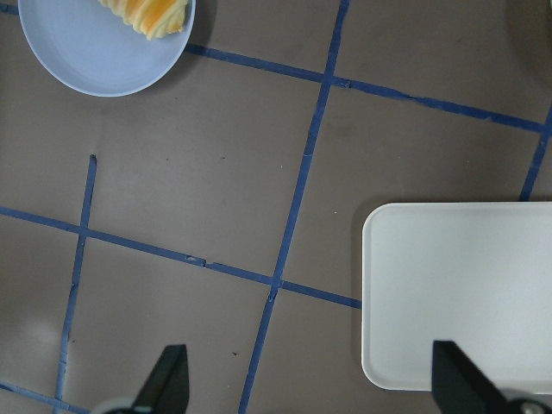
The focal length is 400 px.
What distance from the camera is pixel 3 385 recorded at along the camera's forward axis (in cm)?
54.0

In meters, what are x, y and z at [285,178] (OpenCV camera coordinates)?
(0.009, -0.033, 0.456)

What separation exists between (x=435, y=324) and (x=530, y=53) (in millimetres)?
308

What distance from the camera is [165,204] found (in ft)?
1.56

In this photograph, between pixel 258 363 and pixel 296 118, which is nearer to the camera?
pixel 296 118

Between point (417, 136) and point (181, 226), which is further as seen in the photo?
point (181, 226)

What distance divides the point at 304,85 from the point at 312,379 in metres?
0.35

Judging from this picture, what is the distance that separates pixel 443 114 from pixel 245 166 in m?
0.22

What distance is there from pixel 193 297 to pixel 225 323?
0.05 meters

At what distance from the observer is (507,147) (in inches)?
16.75

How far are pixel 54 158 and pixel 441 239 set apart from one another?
46.3cm

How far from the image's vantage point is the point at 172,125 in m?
0.46

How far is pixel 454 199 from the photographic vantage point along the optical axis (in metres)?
0.44

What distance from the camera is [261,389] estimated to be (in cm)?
49.9

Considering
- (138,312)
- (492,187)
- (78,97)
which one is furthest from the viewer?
(138,312)

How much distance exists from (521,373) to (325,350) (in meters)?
0.22

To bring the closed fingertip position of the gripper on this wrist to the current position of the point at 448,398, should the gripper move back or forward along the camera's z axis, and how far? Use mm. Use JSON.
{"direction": "back", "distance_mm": 28}

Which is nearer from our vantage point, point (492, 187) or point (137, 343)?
point (492, 187)

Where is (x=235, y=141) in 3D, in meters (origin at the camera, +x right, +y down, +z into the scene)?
(-0.049, -0.074, 0.457)

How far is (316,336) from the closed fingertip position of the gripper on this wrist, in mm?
337

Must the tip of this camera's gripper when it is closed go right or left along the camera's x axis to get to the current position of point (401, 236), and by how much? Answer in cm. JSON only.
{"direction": "right", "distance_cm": 12.7}

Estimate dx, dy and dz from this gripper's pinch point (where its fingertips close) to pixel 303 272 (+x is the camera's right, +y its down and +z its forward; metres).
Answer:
(0.018, 0.019, 0.311)

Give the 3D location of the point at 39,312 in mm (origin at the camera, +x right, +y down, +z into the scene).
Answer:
(-309, 137, 517)

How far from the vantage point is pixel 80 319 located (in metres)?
0.51

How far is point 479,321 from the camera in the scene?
454mm

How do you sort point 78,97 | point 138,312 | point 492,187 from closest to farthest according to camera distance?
point 492,187 → point 78,97 → point 138,312

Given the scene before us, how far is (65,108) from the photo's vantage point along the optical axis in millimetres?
474
